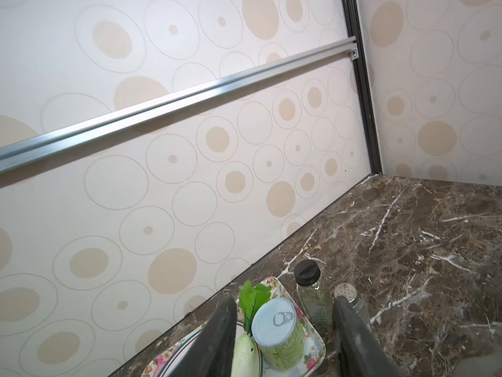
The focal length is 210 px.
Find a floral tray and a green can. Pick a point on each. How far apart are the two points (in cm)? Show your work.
Floral tray: at (313, 357), depth ≈ 32.7 cm
Green can: at (278, 333), depth ≈ 31.6 cm
Gap in the image plane ≈ 7.0 cm
Depth gap = 32.7 − 31.6 = 1.1 cm
Total distance = √(gap in the image plane² + depth gap²) = √(7.0² + 1.1²) = 7.1 cm
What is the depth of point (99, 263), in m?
0.430
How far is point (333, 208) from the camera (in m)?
0.686
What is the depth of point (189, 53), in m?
0.462
